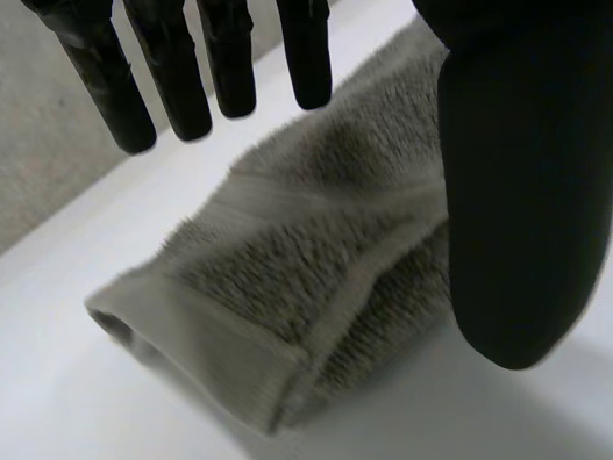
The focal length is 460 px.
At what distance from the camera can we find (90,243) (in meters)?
0.474

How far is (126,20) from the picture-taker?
22.00 inches

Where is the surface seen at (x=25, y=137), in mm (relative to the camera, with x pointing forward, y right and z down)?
(547, -340, -112)

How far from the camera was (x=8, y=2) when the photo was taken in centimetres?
50.6

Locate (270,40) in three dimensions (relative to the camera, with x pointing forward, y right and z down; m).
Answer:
(0.658, -0.052, -0.276)

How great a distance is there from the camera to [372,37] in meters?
0.504

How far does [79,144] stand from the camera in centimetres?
57.8

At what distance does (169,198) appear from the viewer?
1.515 ft

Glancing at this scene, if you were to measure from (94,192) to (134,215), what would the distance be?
14.0 centimetres

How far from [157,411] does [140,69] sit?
0.458 meters

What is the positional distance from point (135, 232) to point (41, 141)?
0.223 meters

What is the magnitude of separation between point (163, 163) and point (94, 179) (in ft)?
0.422

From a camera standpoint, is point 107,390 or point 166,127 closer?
point 107,390

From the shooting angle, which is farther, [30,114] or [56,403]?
[30,114]

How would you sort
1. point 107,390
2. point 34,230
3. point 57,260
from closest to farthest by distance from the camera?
1. point 107,390
2. point 57,260
3. point 34,230

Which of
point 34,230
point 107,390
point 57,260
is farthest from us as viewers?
point 34,230

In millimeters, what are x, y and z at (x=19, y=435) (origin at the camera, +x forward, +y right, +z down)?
(316, -200, 143)

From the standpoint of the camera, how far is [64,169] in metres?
0.576

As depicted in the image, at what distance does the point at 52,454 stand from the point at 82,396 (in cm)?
3.9

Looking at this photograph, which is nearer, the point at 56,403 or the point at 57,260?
the point at 56,403

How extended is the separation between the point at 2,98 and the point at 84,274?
0.257 meters

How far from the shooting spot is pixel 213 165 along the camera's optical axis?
1.529ft

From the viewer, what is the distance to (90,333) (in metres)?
0.366
